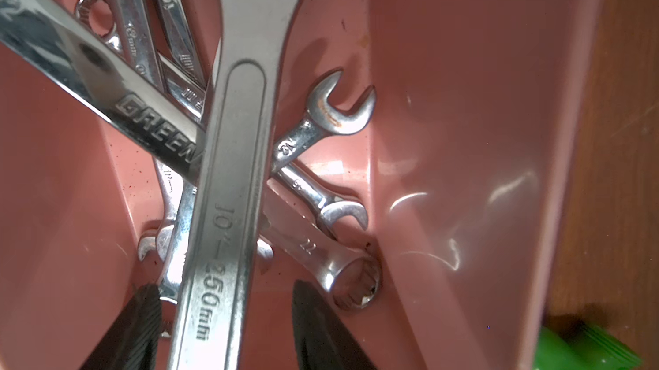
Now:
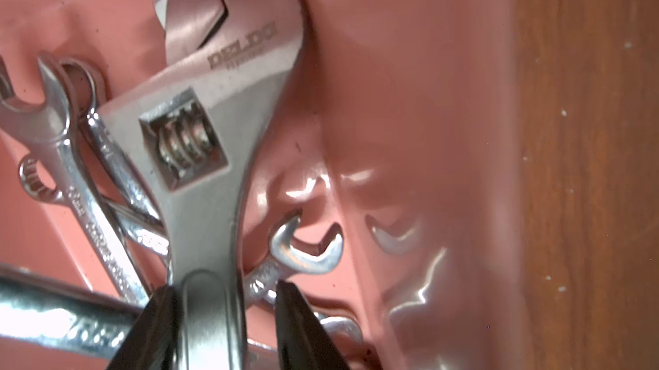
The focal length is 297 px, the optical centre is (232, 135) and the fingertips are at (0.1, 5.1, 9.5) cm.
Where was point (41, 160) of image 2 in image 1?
out of view
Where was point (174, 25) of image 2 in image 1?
out of view
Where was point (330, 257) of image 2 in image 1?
[360, 119]
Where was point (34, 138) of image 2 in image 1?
out of view
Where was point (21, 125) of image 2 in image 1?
out of view
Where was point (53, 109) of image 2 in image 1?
out of view
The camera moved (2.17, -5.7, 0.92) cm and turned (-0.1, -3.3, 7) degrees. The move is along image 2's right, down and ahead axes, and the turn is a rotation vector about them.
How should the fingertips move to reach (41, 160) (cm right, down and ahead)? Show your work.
Match in image 1: out of view, so can't triangulate
Depth by eye ≈ 12.0 cm
Right of the camera = (x - centre x) · depth / focal length = (41 - 232) · 12.0 / 297 = -7.7 cm
Down from the camera = (y - centre y) · depth / focal length = (160 - 135) · 12.0 / 297 = 1.0 cm
From the fingertips = (right, down, depth) - fingertips = (-7.7, 1.0, 12.0) - (0.1, 5.1, 9.5) = (-7.8, -4.1, 2.5) cm
If I closed now, would that point be between the fingertips? no
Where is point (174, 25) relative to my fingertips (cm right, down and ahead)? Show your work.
Match in image 1: out of view, so can't triangulate
Depth by eye ≈ 8.6 cm
Right of the camera ≈ -1.7 cm
Down from the camera ≈ -3.0 cm
From the fingertips = (right, down, depth) - fingertips = (-1.7, -3.0, 8.6) - (0.1, 5.1, 9.5) = (-1.8, -8.1, -0.9) cm
If I closed now, would that point be between the fingertips? no
